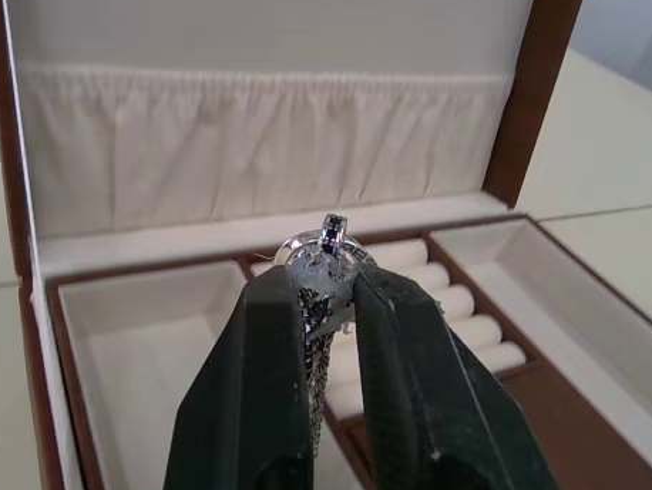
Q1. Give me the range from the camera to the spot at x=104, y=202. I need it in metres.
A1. The spot at x=104, y=202 sits about 0.196m away.

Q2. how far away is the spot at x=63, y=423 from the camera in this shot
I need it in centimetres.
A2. 13.6cm or so.

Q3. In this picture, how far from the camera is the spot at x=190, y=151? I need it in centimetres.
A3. Maybe 20.4cm.

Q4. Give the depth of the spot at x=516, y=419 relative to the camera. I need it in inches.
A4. It's about 2.6in away.

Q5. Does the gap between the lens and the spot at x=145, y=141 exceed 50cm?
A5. No

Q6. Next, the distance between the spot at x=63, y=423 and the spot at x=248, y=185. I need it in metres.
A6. About 0.116m, straight-line.

